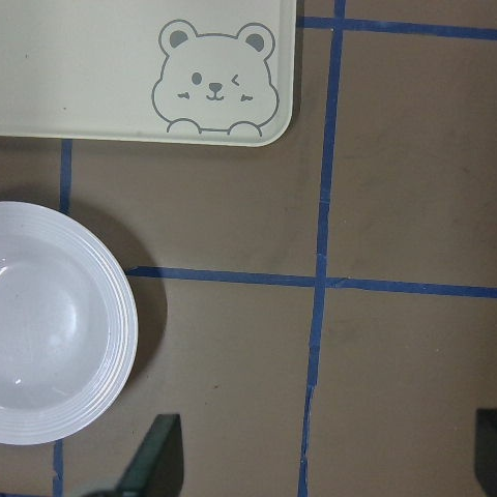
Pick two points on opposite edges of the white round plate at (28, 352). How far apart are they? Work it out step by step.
Real size ≈ 21.8 cm
Edges: (47, 208), (47, 442)
Size in the image = 442 − 208 = 234 px
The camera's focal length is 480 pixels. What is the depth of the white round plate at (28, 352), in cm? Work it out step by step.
Depth = focal length × real size ÷ size in the image = 480 × 21.8 ÷ 234 = 44.7 cm
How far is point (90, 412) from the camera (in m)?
0.44
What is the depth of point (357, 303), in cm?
45.9
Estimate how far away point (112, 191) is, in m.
0.45
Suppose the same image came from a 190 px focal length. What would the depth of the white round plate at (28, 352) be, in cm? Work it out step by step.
Depth = focal length × real size ÷ size in the image = 190 × 21.8 ÷ 234 = 17.7 cm
